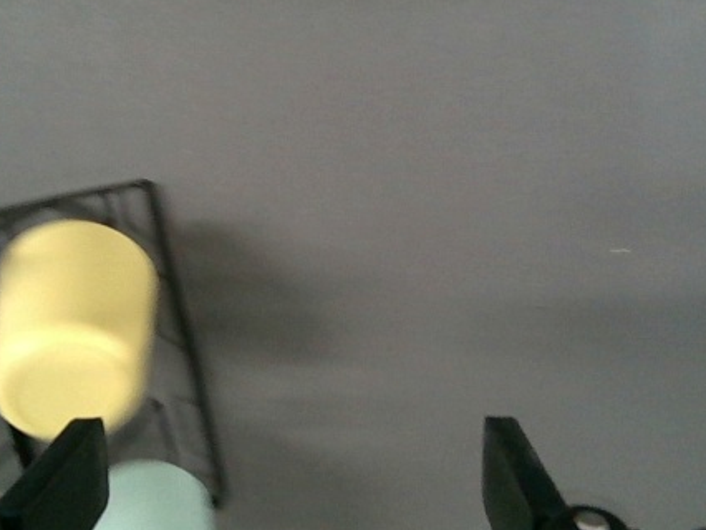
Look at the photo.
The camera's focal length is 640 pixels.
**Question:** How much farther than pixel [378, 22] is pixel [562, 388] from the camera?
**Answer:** Pixel [562, 388] is 70 mm farther back.

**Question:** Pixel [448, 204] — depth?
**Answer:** 390 mm, roughly.

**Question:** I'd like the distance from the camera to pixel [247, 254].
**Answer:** Depth: 398 mm.

